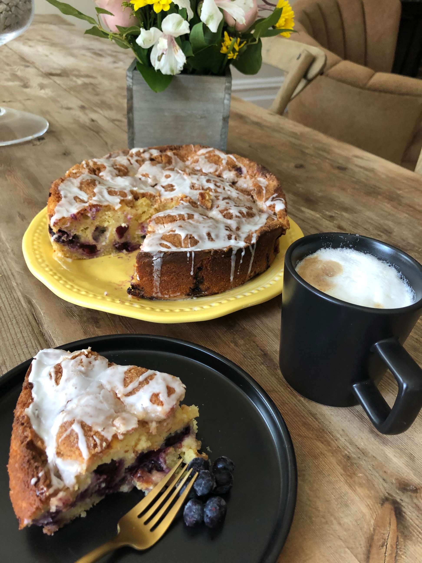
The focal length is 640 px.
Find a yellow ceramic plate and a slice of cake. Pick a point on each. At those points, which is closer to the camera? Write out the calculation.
Yellow ceramic plate: pixel (119, 274), depth ≈ 61.2 cm
Slice of cake: pixel (92, 434), depth ≈ 41.6 cm
Comparison: 41.6 < 61.2
Answer: slice of cake
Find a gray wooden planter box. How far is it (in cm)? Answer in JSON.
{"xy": [179, 110], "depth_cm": 75.3}
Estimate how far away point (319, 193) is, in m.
0.766
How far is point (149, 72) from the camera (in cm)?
71.0
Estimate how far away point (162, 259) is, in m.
0.573
